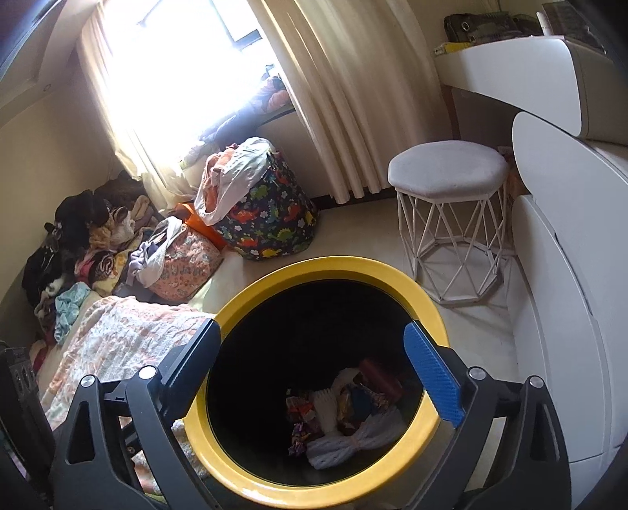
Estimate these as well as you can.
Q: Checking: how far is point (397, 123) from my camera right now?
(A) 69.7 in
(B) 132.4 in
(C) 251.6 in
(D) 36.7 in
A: D
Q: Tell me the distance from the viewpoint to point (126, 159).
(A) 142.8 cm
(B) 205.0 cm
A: A
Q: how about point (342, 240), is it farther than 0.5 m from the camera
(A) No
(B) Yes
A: B
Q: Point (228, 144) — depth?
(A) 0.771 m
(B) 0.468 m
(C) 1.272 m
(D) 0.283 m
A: C
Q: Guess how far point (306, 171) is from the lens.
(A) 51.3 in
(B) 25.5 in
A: A
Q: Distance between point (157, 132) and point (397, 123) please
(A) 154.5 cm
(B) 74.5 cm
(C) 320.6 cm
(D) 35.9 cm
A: A
